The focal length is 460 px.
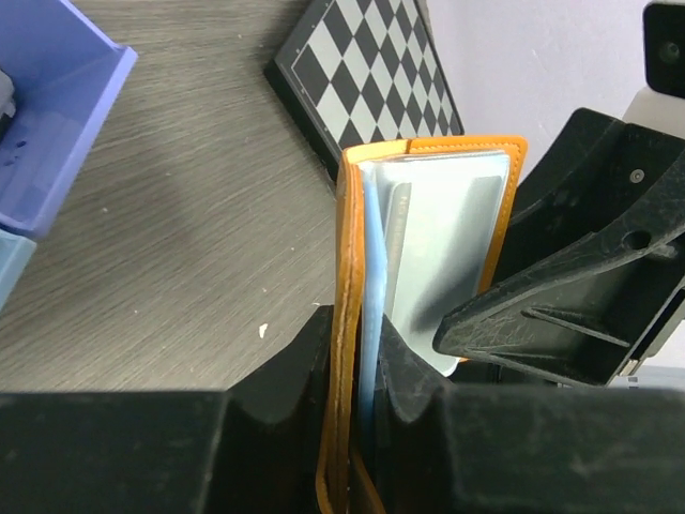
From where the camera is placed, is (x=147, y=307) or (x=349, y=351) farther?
(x=147, y=307)

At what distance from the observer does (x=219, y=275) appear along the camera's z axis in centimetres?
28.9

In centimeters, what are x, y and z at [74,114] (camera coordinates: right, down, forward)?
(-8.8, -4.7, 15.4)

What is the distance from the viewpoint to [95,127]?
14.8 centimetres

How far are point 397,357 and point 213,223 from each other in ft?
0.70

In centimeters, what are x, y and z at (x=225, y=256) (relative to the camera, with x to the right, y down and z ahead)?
(-7.3, 0.0, 29.3)

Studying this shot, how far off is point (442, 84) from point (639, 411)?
0.64 meters

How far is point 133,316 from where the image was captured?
9.32 inches

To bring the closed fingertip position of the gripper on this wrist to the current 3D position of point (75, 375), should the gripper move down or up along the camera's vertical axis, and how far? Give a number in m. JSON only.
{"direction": "down", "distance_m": 0.035}

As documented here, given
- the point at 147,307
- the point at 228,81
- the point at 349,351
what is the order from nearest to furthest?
the point at 349,351
the point at 147,307
the point at 228,81

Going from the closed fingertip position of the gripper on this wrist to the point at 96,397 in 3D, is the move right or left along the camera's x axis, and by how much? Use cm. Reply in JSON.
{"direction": "left", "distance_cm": 1.9}

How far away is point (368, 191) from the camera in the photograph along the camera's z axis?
11.3cm

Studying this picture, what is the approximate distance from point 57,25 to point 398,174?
0.411ft

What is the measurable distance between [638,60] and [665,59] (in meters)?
0.50

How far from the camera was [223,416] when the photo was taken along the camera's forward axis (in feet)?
0.12

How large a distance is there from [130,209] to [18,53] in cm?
8.6

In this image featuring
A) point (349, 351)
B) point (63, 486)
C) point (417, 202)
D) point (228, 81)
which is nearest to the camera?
point (63, 486)

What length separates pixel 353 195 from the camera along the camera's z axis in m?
0.11

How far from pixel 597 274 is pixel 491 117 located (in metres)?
0.58

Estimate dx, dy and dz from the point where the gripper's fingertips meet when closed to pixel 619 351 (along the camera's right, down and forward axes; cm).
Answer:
(10.7, 1.9, 2.8)

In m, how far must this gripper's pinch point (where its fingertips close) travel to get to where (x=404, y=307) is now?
0.02

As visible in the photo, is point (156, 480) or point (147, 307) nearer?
point (156, 480)

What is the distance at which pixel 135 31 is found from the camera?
249 millimetres

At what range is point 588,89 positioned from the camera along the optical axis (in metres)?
0.62

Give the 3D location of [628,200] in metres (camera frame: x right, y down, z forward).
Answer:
(0.119, -0.023, 0.187)

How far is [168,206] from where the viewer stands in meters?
0.26

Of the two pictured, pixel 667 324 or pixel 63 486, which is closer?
pixel 63 486
